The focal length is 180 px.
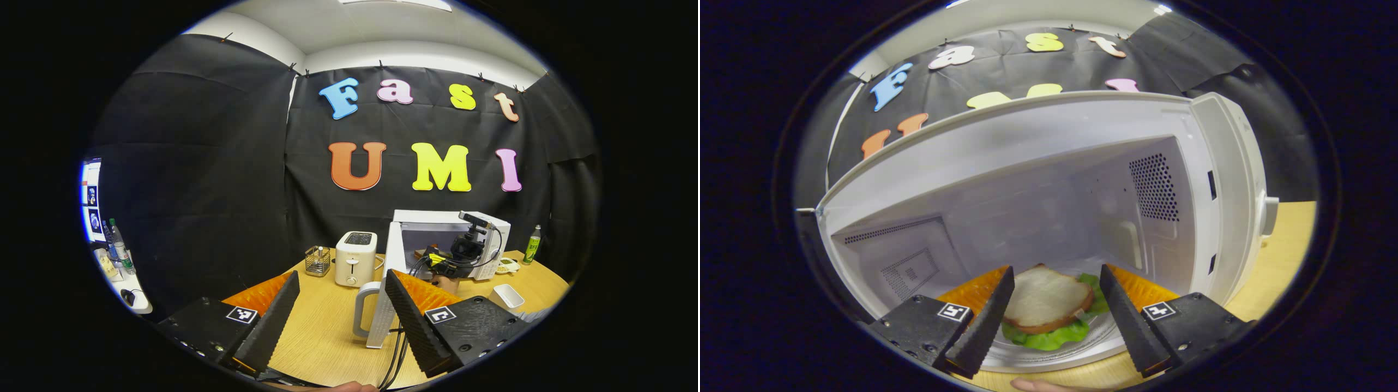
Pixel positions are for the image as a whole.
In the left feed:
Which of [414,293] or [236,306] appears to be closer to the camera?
[236,306]

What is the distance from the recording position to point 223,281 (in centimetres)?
61.0

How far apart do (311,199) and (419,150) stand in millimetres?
682

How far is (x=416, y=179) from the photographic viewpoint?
89.0 centimetres

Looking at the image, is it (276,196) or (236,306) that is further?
(276,196)

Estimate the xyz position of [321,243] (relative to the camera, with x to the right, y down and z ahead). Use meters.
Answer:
(-0.150, 0.303, 1.006)

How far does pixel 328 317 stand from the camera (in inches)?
13.37

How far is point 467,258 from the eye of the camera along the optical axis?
0.979ft

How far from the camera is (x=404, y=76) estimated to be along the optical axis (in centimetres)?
84.9

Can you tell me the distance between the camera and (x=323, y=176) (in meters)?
0.96

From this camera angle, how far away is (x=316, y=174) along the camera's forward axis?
38.06 inches

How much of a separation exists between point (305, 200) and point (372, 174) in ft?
1.34

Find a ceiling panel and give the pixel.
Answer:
(398, 5)

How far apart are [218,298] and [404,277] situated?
0.95 metres

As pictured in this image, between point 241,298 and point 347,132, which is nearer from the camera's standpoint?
point 241,298

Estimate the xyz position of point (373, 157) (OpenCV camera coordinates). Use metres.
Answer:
(0.145, -0.261, 0.931)

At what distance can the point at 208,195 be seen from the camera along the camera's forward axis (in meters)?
0.60

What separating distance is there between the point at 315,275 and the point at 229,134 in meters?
0.81
